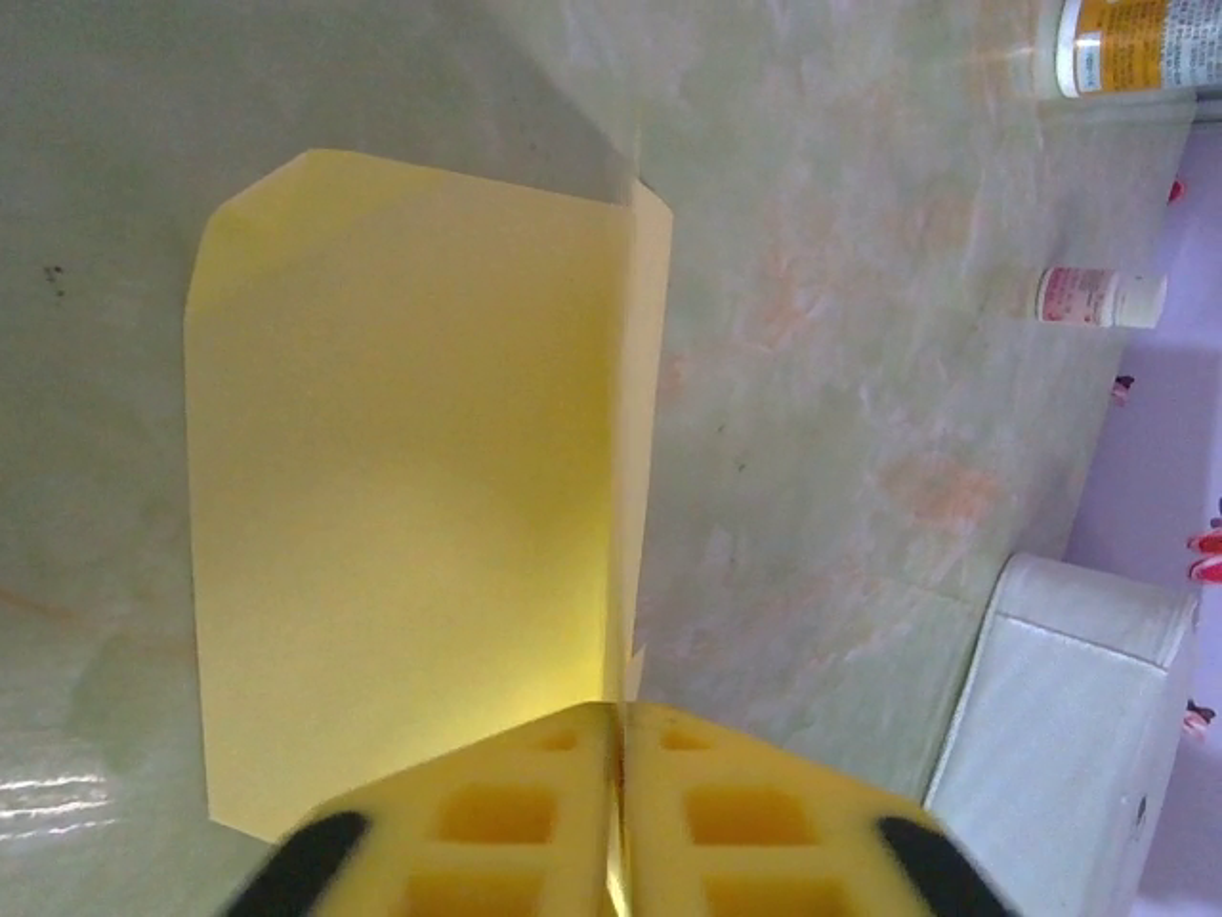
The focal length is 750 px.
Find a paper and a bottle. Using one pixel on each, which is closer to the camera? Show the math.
Paper: at (422, 344), depth ≈ 12.3 cm
Bottle: at (1079, 297), depth ≈ 36.9 cm
Compare the depths: 12.3 < 36.9
Closer: paper
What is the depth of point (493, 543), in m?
0.140
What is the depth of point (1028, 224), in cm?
34.9
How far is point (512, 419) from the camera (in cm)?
13.8
